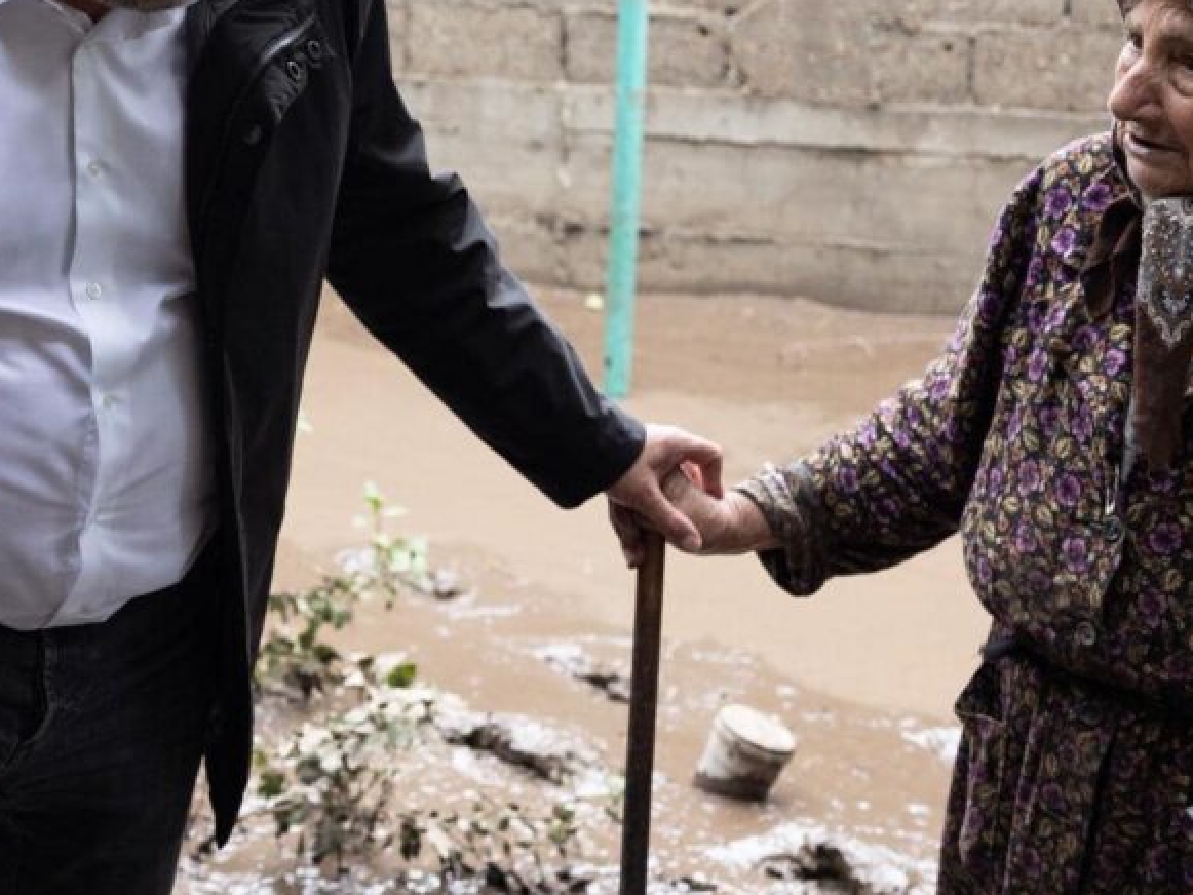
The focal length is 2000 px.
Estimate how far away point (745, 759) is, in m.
3.924
